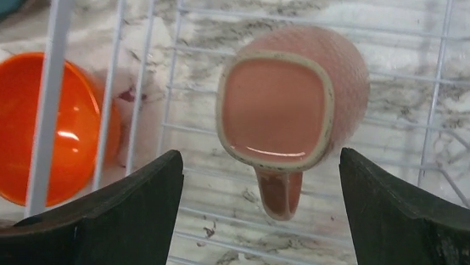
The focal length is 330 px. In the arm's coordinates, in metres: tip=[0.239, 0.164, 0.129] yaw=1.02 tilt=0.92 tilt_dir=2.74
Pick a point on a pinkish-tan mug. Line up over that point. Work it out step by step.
Pinkish-tan mug: pixel (293, 95)
Spot straight below the gripper: (260, 158)
Offset right in the image ≈ 0.017 m
Offset up in the image ≈ 0.026 m
Image right, in the arm's axes = (cos(yaw), sin(yaw)) = (cos(1.02), sin(1.02)) = (0.523, 0.852)
Image up, in the arm's axes = (-sin(yaw), cos(yaw)) = (-0.852, 0.523)
Move = offset right * image right + offset up * image up = 0.017 * (0.523, 0.852) + 0.026 * (-0.852, 0.523) = (-0.013, 0.028) m
New position = tip + move = (0.239, 0.164) + (-0.013, 0.028) = (0.226, 0.192) m
Length of the move = sqrt((-0.013)^2 + 0.028^2) = 0.031 m
Lined up before the move (within 0.02 m)? 0.031 >= 0.02, so no
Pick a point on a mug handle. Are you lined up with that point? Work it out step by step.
Mug handle: pixel (280, 188)
Spot straight below the gripper: (260, 158)
Offset right in the image ≈ 0.006 m
Offset up in the image ≈ -0.016 m
Image right, in the arm's axes = (cos(yaw), sin(yaw)) = (cos(1.02), sin(1.02)) = (0.523, 0.852)
Image up, in the arm's axes = (-sin(yaw), cos(yaw)) = (-0.852, 0.523)
Move = offset right * image right + offset up * image up = 0.006 * (0.523, 0.852) + (-0.016) * (-0.852, 0.523) = (0.017, -0.003) m
New position = tip + move = (0.239, 0.164) + (0.017, -0.003) = (0.256, 0.161) m
Length of the move = sqrt(0.017^2 + (-0.003)^2) = 0.017 m
Lined up (within 0.02 m)? 0.017 < 0.02, so yes
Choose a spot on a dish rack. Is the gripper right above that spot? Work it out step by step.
Dish rack: pixel (425, 131)
Spot straight below the gripper: (260, 158)
Offset right in the image ≈ 0.099 m
Offset up in the image ≈ 0.009 m
Image right, in the arm's axes = (cos(yaw), sin(yaw)) = (cos(1.02), sin(1.02)) = (0.523, 0.852)
Image up, in the arm's axes = (-sin(yaw), cos(yaw)) = (-0.852, 0.523)
Move = offset right * image right + offset up * image up = 0.099 * (0.523, 0.852) + 0.009 * (-0.852, 0.523) = (0.044, 0.089) m
New position = tip + move = (0.239, 0.164) + (0.044, 0.089) = (0.283, 0.253) m
Length of the move = sqrt(0.044^2 + 0.089^2) = 0.099 m
Lined up (within 0.02 m)? 0.099 >= 0.02, so no
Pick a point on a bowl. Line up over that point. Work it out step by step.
Bowl: pixel (83, 132)
Spot straight below the gripper: (260, 158)
Offset right in the image ≈ -0.166 m
Offset up in the image ≈ 0.010 m
Image right, in the arm's axes = (cos(yaw), sin(yaw)) = (cos(1.02), sin(1.02)) = (0.523, 0.852)
Image up, in the arm's axes = (-sin(yaw), cos(yaw)) = (-0.852, 0.523)
Move = offset right * image right + offset up * image up = -0.166 * (0.523, 0.852) + 0.010 * (-0.852, 0.523) = (-0.095, -0.136) m
New position = tip + move = (0.239, 0.164) + (-0.095, -0.136) = (0.144, 0.028) m
Length of the move = sqrt((-0.095)^2 + (-0.136)^2) = 0.166 m
Lined up before the move (within 0.02 m)? 0.166 >= 0.02, so no
